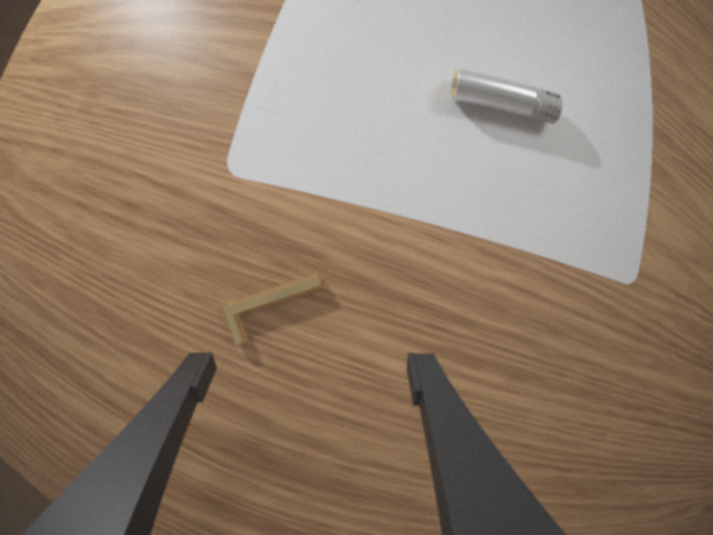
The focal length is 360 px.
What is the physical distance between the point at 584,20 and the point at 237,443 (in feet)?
1.350

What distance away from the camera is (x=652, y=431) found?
0.214 metres

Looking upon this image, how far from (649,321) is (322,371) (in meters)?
0.245

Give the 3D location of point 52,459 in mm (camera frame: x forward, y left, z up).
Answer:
(218, 284, -179)

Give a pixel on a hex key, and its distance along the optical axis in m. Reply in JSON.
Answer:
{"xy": [265, 301], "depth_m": 0.202}

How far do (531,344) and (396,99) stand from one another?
6.96 inches

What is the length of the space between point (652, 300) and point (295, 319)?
0.857 feet

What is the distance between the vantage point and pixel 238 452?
0.215 metres

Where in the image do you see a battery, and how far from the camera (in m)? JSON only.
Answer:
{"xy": [506, 95], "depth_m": 0.185}

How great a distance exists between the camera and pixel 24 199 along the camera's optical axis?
20.8 cm

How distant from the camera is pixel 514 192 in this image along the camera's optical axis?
0.678 ft

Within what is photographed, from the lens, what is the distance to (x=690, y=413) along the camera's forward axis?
213mm

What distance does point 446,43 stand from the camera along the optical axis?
203 millimetres

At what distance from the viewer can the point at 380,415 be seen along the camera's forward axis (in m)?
0.213

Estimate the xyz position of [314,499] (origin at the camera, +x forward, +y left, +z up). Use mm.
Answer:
(216, 30, -162)

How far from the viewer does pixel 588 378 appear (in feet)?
0.695
